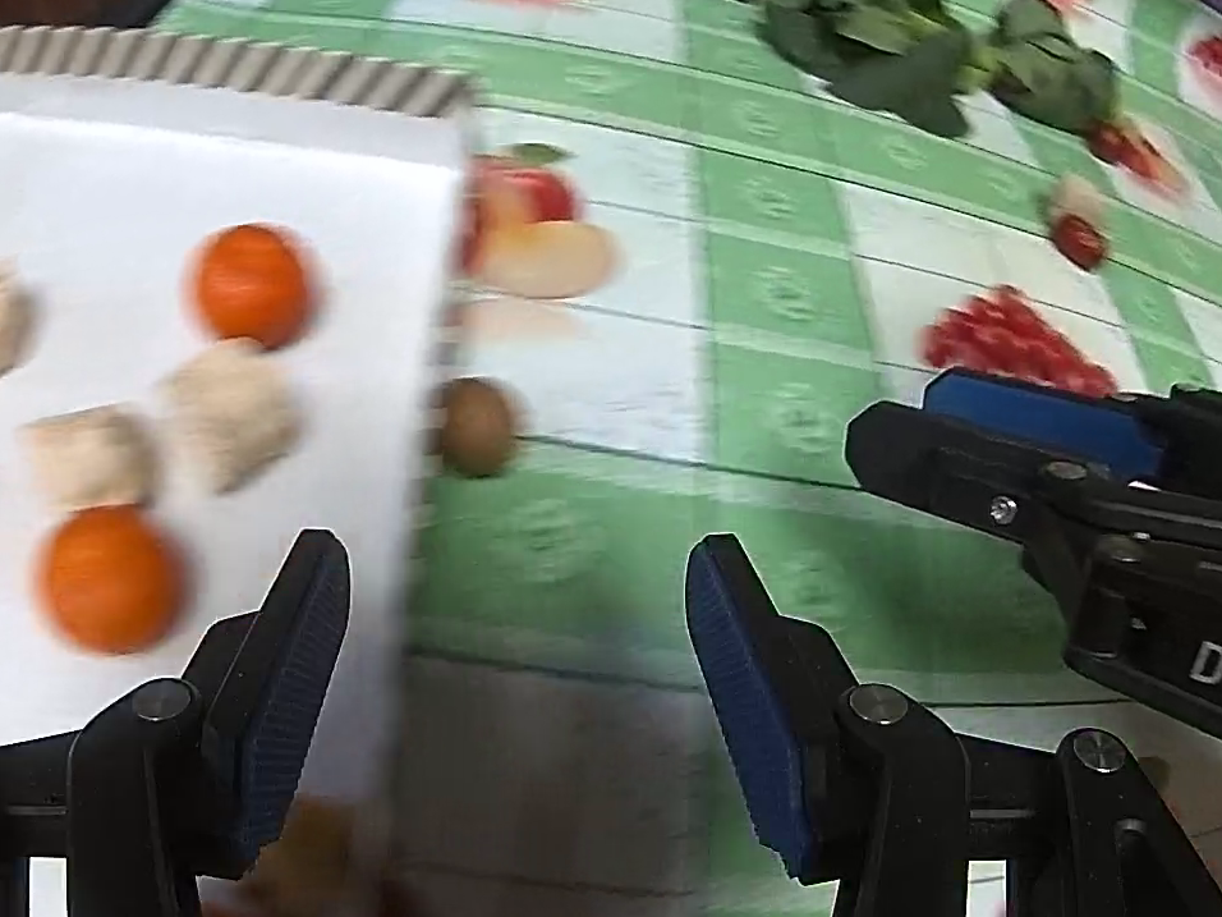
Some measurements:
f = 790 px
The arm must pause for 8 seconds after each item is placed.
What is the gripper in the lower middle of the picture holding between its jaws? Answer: It is holding nothing; its jaws are open and empty.
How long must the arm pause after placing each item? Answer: 8 seconds
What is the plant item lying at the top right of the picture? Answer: A bunch of leafy greens
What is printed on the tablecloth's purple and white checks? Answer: The checks are green and white; fruit is printed on them.
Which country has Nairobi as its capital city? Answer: Nairobi is the capital city of Kenya.
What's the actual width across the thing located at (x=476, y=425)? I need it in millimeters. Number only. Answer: 20
